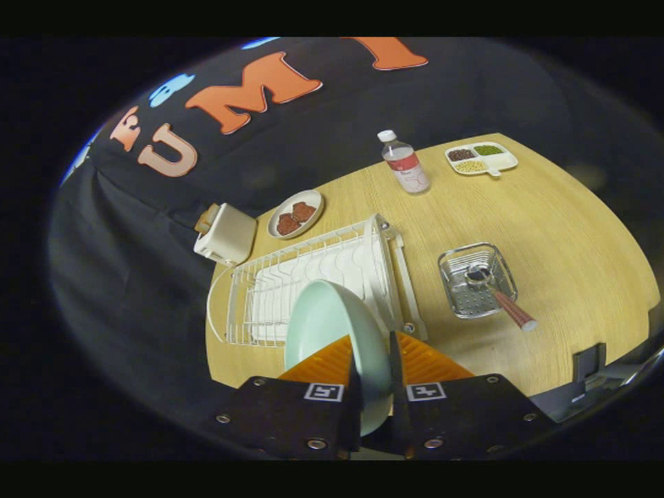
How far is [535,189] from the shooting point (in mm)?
289

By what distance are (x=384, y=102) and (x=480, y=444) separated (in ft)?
2.207

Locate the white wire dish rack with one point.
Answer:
(308, 277)

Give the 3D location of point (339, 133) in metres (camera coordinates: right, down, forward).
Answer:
(0.012, -0.349, 0.590)

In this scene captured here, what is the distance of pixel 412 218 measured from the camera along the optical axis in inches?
17.15

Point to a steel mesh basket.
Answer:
[472, 303]

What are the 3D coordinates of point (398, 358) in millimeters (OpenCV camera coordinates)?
(34, 57, 100)

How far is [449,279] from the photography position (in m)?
0.309

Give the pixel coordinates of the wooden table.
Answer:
[570, 234]

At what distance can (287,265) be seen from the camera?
57.4 cm

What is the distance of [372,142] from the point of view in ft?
2.004

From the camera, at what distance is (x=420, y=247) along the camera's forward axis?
389mm

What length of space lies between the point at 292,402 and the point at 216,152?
76.1 centimetres

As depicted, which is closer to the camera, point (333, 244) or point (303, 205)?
point (333, 244)

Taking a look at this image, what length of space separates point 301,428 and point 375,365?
0.060 m

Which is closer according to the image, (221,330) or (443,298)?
(443,298)

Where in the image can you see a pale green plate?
(328, 326)

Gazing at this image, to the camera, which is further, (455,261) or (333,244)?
(333,244)

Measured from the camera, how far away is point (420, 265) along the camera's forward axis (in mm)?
368

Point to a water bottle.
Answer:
(405, 162)

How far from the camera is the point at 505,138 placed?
39.3 cm

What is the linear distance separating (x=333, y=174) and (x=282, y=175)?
173 millimetres

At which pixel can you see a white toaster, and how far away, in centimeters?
[226,233], 62.5 centimeters
